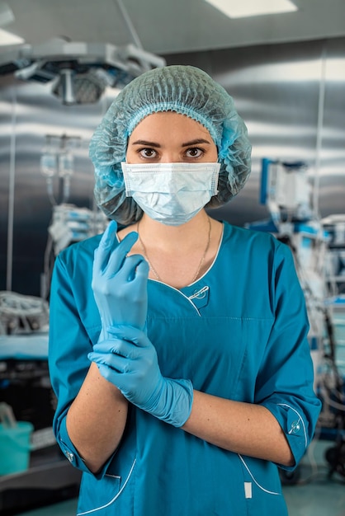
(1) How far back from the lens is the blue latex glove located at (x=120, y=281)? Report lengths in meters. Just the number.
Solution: 1.38
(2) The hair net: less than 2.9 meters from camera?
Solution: Yes
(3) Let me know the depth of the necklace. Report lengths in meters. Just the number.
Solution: 1.61
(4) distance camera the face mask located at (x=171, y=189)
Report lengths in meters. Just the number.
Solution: 1.54
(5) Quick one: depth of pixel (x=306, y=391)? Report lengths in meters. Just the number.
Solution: 1.56
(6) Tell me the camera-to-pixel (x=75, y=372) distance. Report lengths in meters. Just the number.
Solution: 1.55
